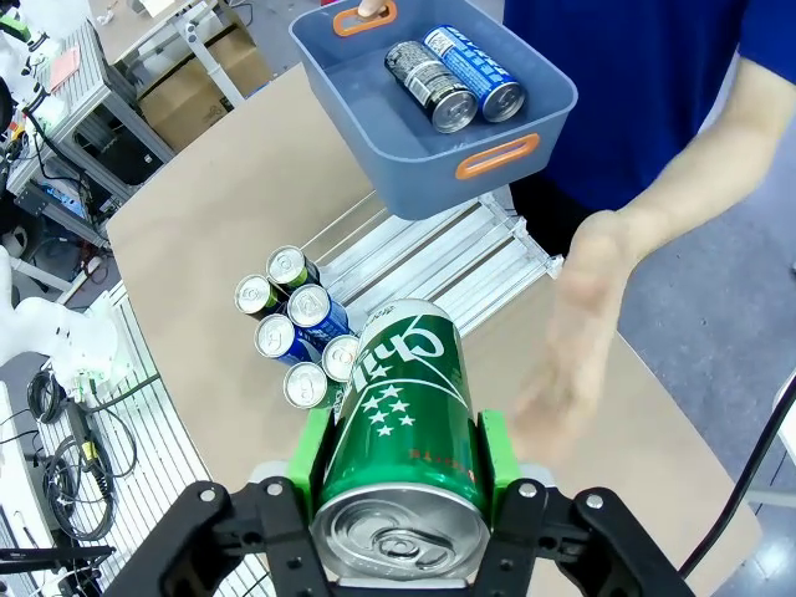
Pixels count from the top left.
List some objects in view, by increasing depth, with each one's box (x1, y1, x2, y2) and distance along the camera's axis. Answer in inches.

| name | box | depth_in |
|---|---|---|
| blue beer can | [424, 25, 525, 123] | 15.7 |
| blue beer can | [255, 315, 321, 366] | 19.7 |
| blue beer can | [287, 285, 351, 345] | 19.9 |
| cardboard box | [139, 29, 272, 152] | 65.5 |

